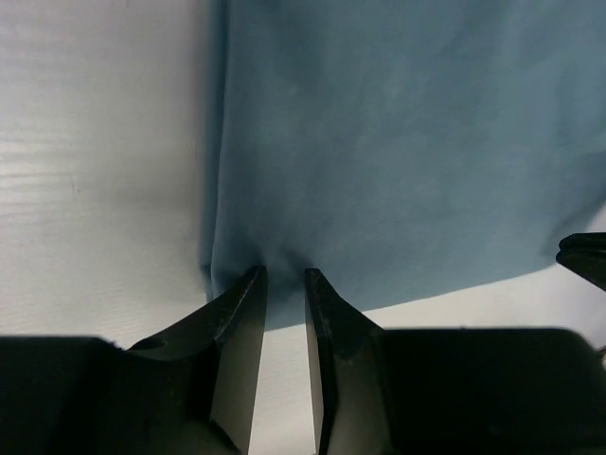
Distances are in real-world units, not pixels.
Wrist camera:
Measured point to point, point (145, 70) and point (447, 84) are 0.11 metres apart.
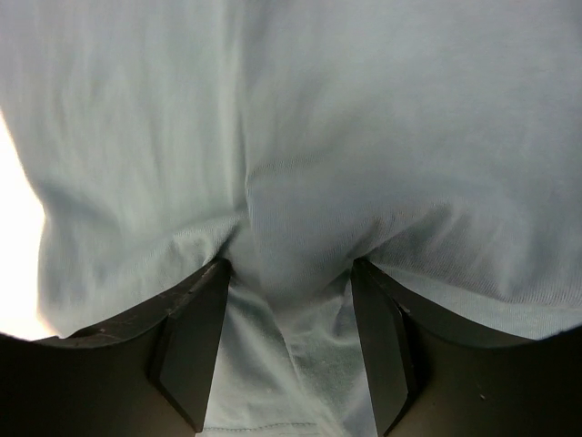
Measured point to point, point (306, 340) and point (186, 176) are 0.08 metres apart.
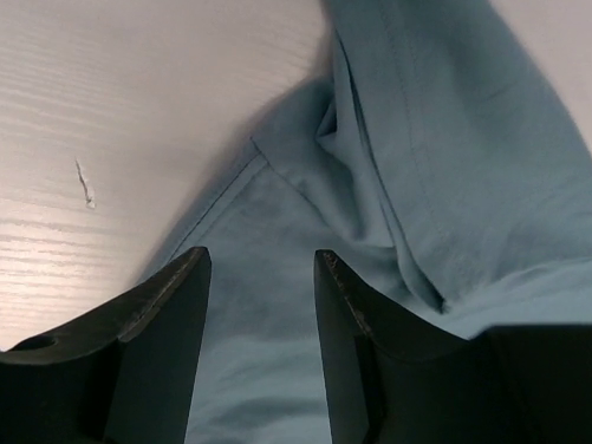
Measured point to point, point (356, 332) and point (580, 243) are 0.21 metres apart.
